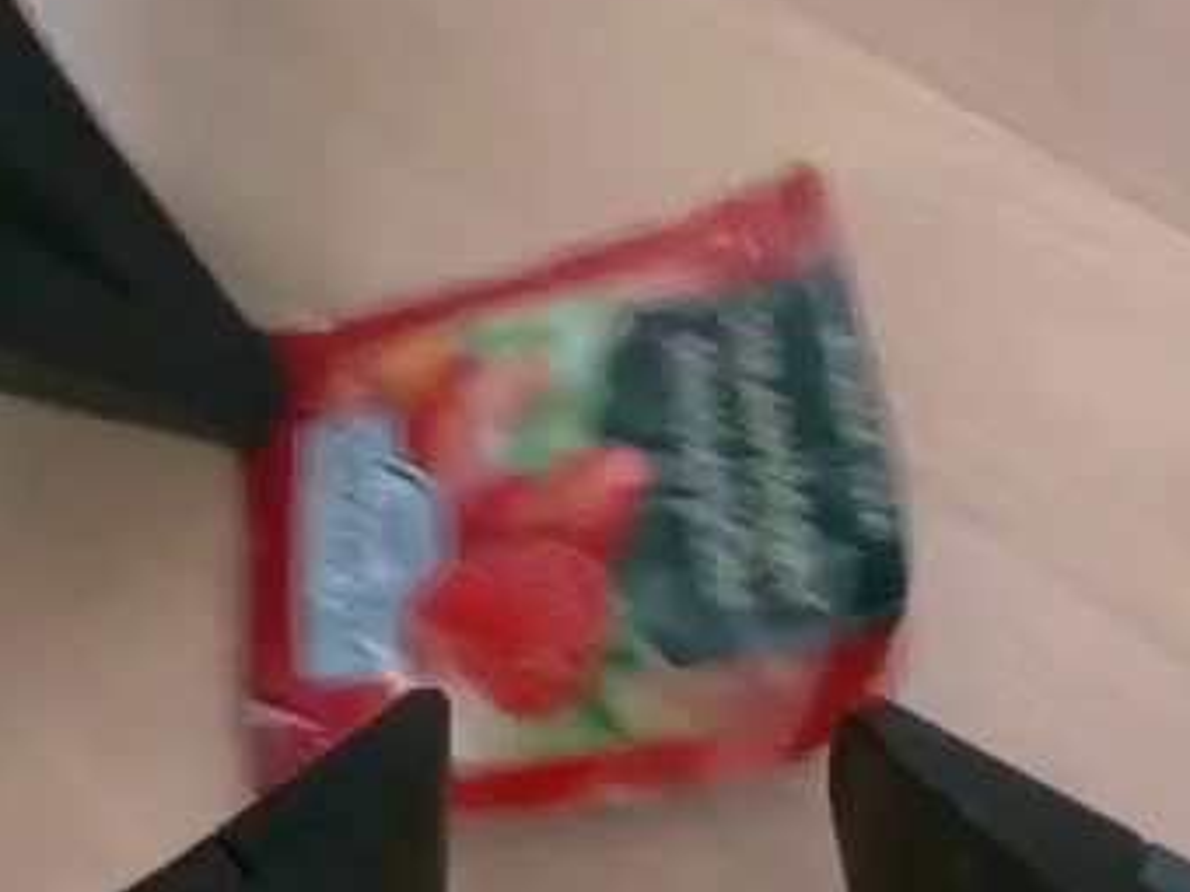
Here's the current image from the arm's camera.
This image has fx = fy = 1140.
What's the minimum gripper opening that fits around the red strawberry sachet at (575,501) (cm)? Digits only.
7.7
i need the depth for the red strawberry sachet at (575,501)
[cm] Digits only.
13.4
